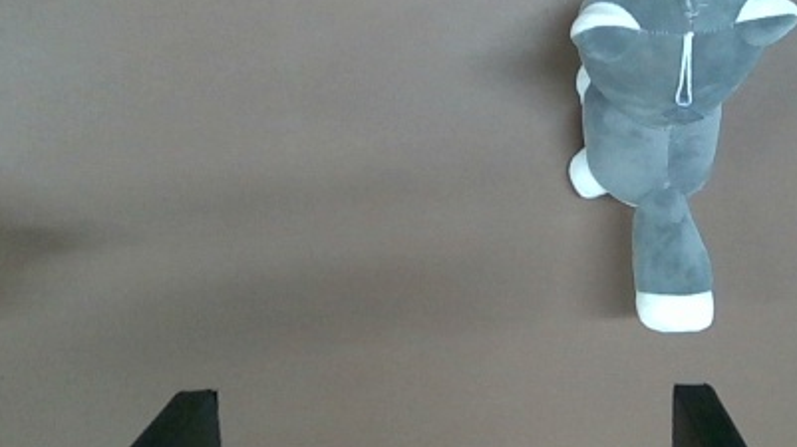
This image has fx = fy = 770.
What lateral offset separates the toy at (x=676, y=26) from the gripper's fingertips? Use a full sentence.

The off-center distance of the toy at (x=676, y=26) from the gripper centerline is 4.8 inches to the right.

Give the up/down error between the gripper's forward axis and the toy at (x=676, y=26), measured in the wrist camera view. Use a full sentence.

For the arm to point straight at the toy at (x=676, y=26), its up/down shift in the gripper's own frame is 3.1 inches up.

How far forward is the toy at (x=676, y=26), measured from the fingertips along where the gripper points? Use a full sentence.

The fingertips would draw level with the toy at (x=676, y=26) after a forward move of 12.1 inches.

